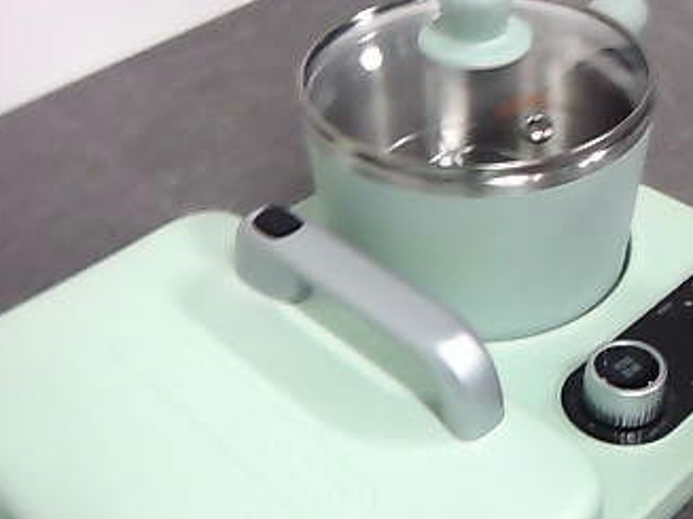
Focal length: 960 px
(1) In a largest-first ranking, would it be wrong to place the lid at (473, 85) ahead of the knob at (626, 371)?
Solution: no
(2) With only rightward moves allowed in the camera's view, which of the lid at (473, 85) or the knob at (626, 371) should be moved to close the gap between them?
Solution: the lid
(3) Pushing the knob at (626, 371) away from the lid at (473, 85): left or right, camera view?
Solution: right
